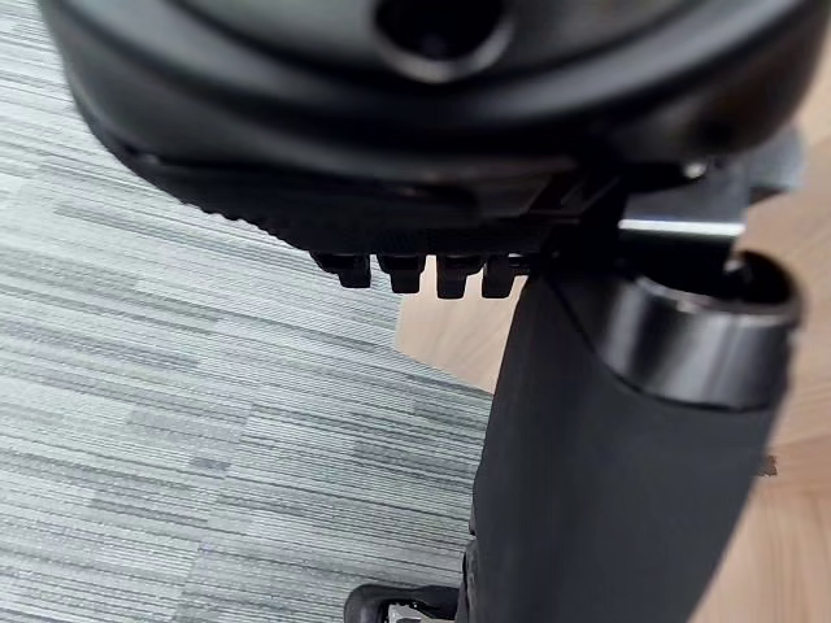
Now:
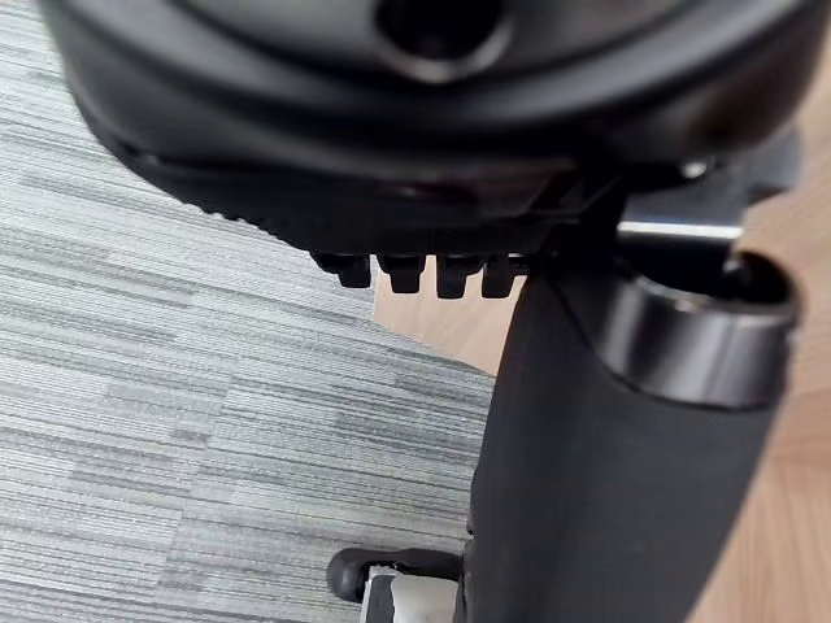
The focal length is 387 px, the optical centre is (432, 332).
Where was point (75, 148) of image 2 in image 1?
[110, 179]
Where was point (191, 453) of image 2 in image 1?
[210, 482]
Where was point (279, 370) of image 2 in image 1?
[299, 397]
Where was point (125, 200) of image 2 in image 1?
[154, 229]
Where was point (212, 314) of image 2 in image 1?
[235, 341]
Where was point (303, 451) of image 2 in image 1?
[321, 480]
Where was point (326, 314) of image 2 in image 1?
[347, 341]
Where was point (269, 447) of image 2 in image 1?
[287, 476]
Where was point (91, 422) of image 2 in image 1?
[112, 449]
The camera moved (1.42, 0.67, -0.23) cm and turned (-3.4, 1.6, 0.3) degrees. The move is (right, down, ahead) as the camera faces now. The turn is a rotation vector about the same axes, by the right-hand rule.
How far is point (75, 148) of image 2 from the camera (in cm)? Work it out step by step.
Same point in image 1: (110, 179)
Lens distortion: small
Without the rotation = (110, 179) rotated by (3.4, -1.6, -0.3) degrees = (82, 149)
Parallax in x = 82 - 75 = 7 px, too small to triangulate
Estimated depth ≈ 63.2 cm
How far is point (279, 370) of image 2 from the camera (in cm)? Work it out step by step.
Same point in image 1: (299, 397)
Lens distortion: small
Without the rotation = (299, 397) rotated by (3.4, -1.6, -0.3) degrees = (288, 375)
Parallax in x = 288 - 279 = 9 px, too small to triangulate
Estimated depth ≈ 57.1 cm
